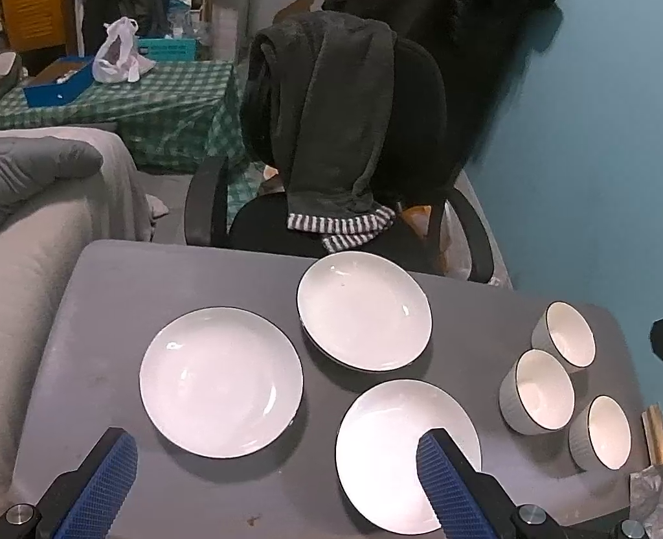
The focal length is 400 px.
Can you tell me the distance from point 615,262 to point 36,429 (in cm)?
90.7

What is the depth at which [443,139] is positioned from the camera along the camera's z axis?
76.4 centimetres

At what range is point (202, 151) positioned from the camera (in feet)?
4.644

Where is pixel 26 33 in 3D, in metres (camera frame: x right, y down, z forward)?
(-1.455, -1.293, 1.311)

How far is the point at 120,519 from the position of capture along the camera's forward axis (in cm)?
29.0

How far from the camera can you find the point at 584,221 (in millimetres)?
681

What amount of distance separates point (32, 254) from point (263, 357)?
0.661 metres

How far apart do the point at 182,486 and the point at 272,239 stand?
56.0 cm

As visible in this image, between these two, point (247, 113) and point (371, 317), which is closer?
point (371, 317)

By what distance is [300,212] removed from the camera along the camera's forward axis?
85.4 centimetres

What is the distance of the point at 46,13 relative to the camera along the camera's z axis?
126.9 centimetres

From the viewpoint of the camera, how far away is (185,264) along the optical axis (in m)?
0.494

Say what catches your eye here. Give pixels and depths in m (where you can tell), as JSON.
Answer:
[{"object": "grey table", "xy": [96, 353], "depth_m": 0.394}, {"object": "blue wall", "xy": [632, 144]}, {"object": "black office chair", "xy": [413, 126], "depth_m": 0.765}]

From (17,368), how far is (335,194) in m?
0.744

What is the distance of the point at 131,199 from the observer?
110.8 centimetres

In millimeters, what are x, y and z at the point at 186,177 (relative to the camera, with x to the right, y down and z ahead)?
(-556, -372, 1461)

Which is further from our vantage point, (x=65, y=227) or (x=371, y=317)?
(x=65, y=227)

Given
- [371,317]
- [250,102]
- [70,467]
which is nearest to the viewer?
[70,467]
